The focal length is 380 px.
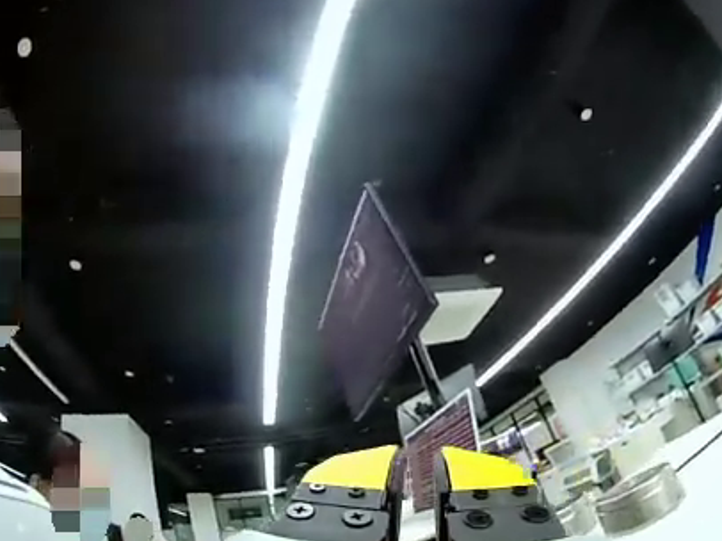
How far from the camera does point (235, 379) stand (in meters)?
3.721

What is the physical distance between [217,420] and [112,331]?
206.7 cm

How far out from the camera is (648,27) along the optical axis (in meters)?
1.626

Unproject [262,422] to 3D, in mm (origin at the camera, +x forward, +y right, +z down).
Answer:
(4564, -1357, 1977)

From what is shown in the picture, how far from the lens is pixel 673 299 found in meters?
3.749

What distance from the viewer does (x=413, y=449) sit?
2.911ft

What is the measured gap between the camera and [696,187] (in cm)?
294.4

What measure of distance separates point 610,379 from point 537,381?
3.579 ft

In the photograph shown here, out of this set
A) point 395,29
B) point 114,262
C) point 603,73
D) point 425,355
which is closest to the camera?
point 425,355

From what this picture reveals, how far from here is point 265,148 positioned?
2.084m

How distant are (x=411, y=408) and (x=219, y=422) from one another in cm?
340.9

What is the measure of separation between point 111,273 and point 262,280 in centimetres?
124.2

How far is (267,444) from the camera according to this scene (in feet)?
15.729

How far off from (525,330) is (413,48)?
3.601 meters

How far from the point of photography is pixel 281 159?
2162 millimetres

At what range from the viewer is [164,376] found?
347.7 centimetres

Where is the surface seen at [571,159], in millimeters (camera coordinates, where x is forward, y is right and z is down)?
(2492, 1606, -886)

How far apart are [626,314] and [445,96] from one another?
429.1 centimetres

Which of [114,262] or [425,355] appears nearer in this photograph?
[425,355]

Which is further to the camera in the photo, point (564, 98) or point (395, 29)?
point (564, 98)

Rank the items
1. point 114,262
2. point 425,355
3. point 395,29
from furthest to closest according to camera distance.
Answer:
point 114,262 > point 395,29 > point 425,355

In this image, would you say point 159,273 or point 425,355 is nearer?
point 425,355

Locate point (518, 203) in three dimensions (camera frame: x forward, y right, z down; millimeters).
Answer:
(2767, 1238, -541)
